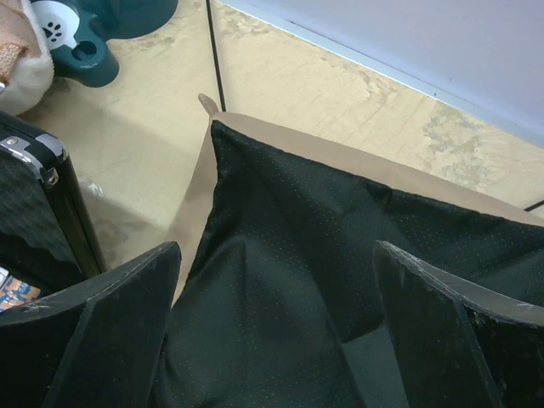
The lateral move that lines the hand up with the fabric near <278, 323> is 1 millimeter right.
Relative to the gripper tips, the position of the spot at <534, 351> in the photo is lower.
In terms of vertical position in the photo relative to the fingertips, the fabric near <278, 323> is further down.
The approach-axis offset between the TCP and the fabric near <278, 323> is 46 millimeters.
